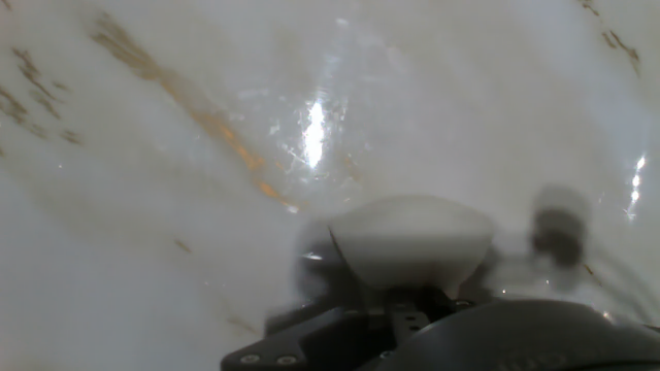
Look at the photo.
I want to know how far the surface at x=585, y=187 is from the camera.
~228 millimetres

Say how far the surface at x=298, y=159 is from the surface at x=20, y=289.
~142 millimetres

For the log: distance between the surface at x=485, y=146 and the surface at x=164, y=74?
~156 millimetres

Not the pixel distance, the real one: how far is the surface at x=585, y=187 from the surface at x=612, y=158?
~20 millimetres

